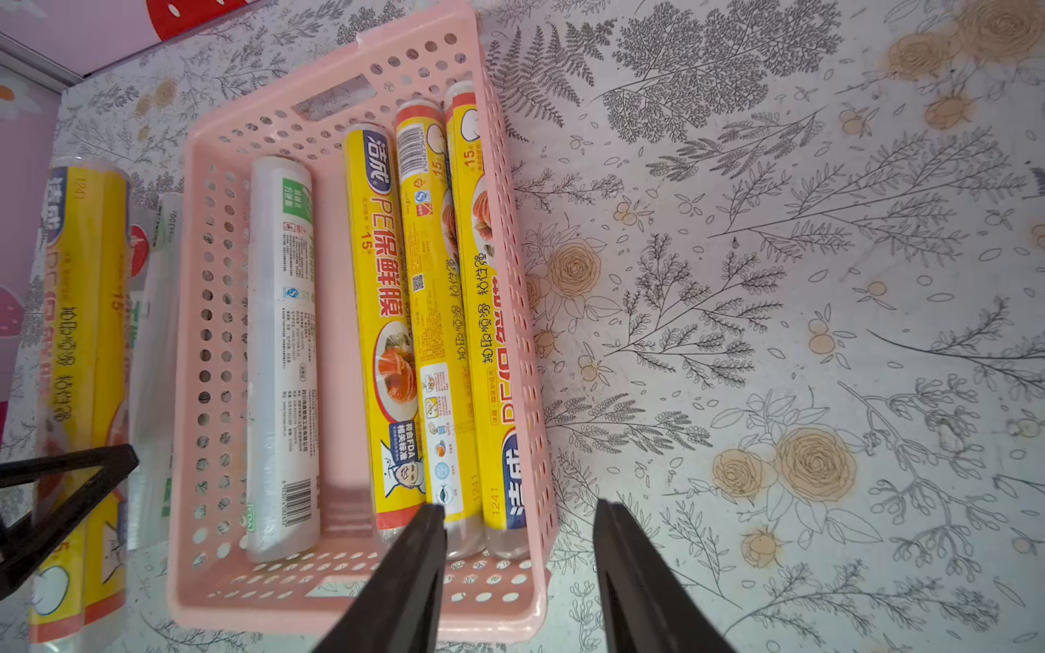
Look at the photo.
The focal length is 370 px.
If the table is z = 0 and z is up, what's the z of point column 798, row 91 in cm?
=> Its height is 0.0 cm.
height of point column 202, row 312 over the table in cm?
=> Its height is 6.5 cm.
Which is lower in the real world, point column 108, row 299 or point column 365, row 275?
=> Point column 365, row 275 is lower.
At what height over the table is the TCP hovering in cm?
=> I'd estimate 16.6 cm.
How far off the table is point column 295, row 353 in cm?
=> Its height is 3.1 cm.
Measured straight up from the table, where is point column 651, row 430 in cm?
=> It's 0.0 cm up.
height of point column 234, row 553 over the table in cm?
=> Its height is 4.2 cm.
